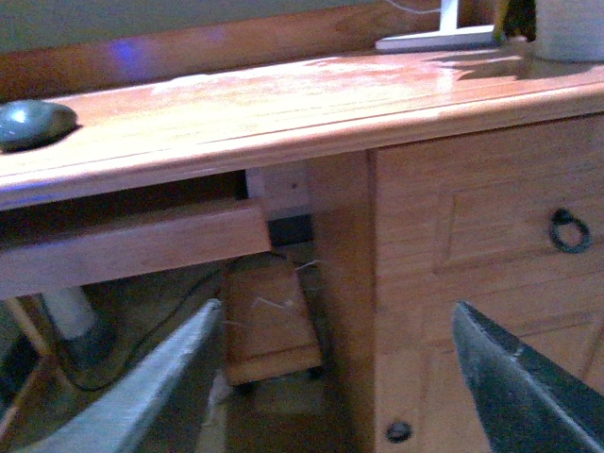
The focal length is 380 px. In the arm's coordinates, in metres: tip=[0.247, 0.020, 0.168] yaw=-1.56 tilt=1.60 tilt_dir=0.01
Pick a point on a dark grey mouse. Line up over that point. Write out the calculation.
Dark grey mouse: pixel (30, 123)
Going straight down, the gripper lands at: (339, 356)
Gap right in the picture ≈ -0.260 m
Gap up in the picture ≈ 0.276 m
Picture right, in the arm's axes = (cos(yaw), sin(yaw)) = (cos(-1.56), sin(-1.56)) = (0.011, -1.000)
Picture up, in the arm's axes = (-sin(yaw), cos(yaw)) = (1.000, 0.011)
Move = gap right · picture right + gap up · picture up = -0.260 · (0.011, -1.000) + 0.276 · (1.000, 0.011) = (0.273, 0.263) m
Target = tip + move = (0.247, 0.020) + (0.273, 0.263) = (0.520, 0.283) m
Distance to move = √(0.273² + 0.263²) = 0.379 m
Lined up already (within 0.02 m)? 0.379 ≥ 0.02, so no
